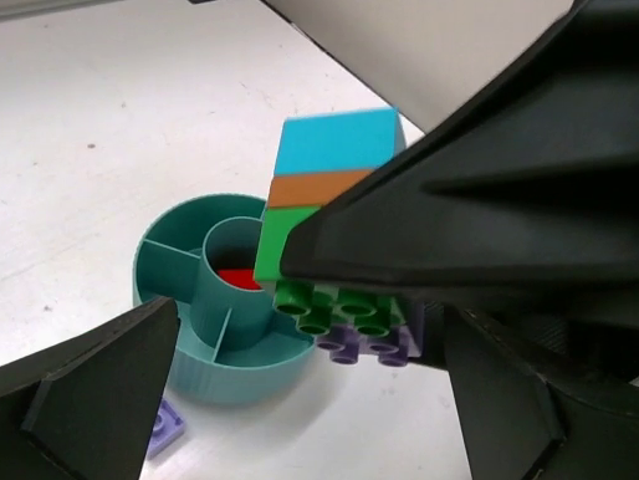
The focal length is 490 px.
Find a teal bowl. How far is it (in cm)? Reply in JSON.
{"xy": [241, 351], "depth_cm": 39.6}
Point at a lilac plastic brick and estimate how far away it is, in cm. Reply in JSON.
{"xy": [169, 425], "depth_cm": 35.8}
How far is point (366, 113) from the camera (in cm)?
12.5
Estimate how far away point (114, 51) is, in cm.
59.0
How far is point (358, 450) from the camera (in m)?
0.40
